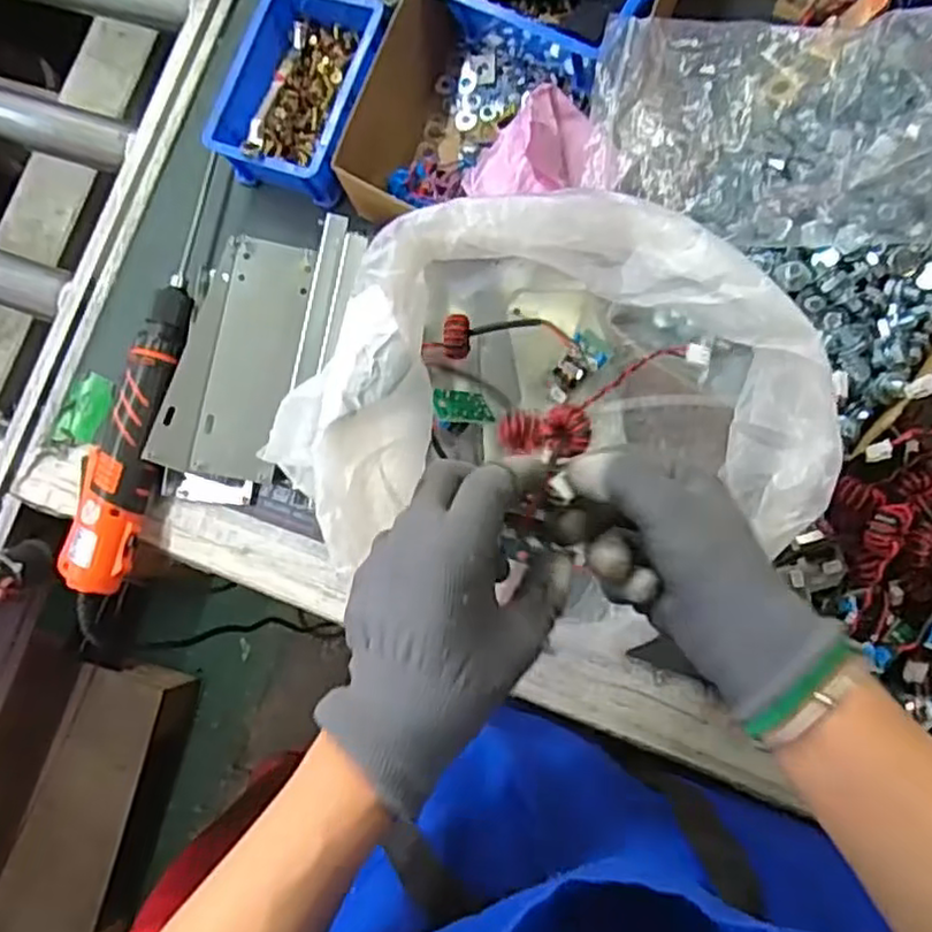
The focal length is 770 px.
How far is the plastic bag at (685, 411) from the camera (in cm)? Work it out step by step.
Edges: (257, 455), (839, 429)
True size ~ 33.9 cm
Size in the image = sqrt((839 - 257)**2 + (455 - 429)**2) = 583 px
Depth = focal length * true size / size in the image = 770 * 33.9 / 583 = 44.8 cm
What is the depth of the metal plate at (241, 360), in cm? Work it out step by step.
Edges: (255, 238), (205, 476)
True size ~ 18.3 cm
Size in the image = sqrt((255 - 205)**2 + (476 - 238)**2) = 243 px
Depth = focal length * true size / size in the image = 770 * 18.3 / 243 = 58.0 cm
